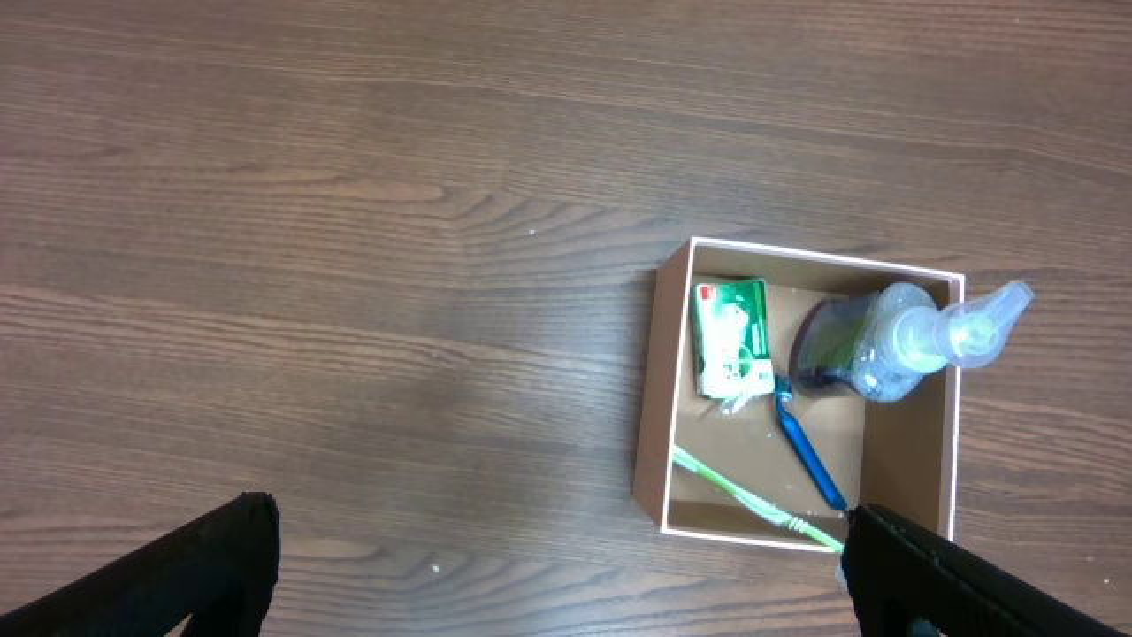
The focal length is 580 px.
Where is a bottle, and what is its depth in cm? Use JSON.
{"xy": [878, 338], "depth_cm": 35.9}
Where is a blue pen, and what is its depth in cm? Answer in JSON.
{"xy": [784, 388], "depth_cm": 46.2}
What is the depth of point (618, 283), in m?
0.46
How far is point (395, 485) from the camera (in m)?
0.44
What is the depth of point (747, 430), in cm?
45.8
